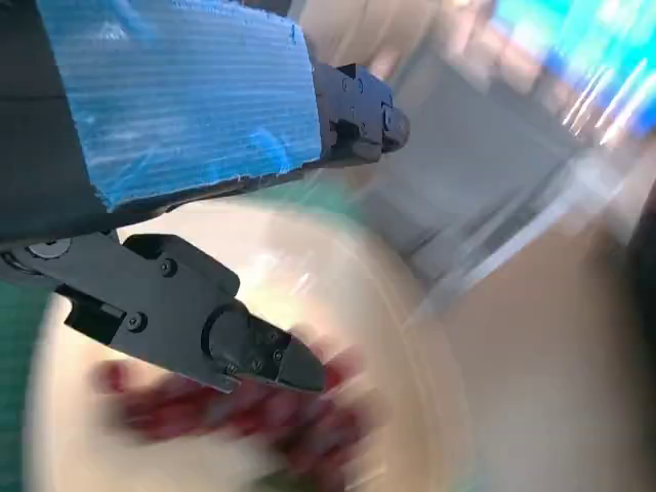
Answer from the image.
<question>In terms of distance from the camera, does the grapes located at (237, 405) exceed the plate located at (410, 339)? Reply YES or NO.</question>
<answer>NO</answer>
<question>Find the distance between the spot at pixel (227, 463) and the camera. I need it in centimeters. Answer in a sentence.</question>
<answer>Its depth is about 23.3cm.</answer>
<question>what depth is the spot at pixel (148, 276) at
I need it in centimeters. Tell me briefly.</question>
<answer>Somewhere near 8.6cm.</answer>
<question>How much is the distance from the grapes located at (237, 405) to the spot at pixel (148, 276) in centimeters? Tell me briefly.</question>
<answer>17.3cm or so.</answer>
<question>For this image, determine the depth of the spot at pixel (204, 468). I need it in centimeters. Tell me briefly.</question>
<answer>22.6cm from the camera.</answer>
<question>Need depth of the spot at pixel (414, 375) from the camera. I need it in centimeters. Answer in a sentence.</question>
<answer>Its depth is about 30.0cm.</answer>
